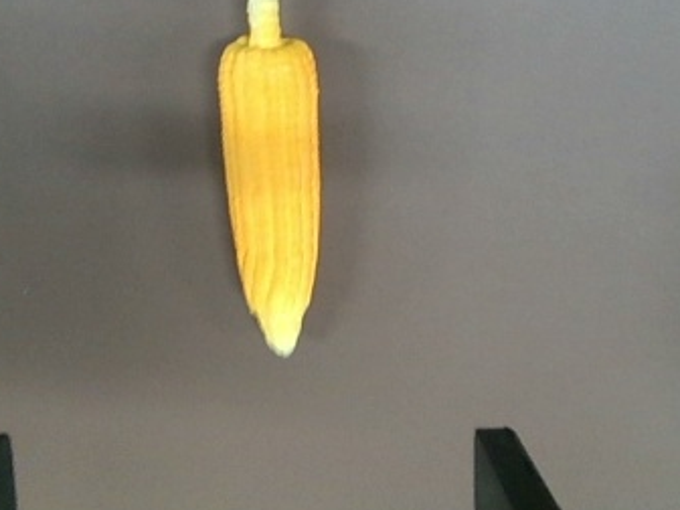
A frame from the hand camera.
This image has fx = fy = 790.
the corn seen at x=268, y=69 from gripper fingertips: 239 mm
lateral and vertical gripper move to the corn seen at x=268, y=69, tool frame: 2 mm left / 75 mm up
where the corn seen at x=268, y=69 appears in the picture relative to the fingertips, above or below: above
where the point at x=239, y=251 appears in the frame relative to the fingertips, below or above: above
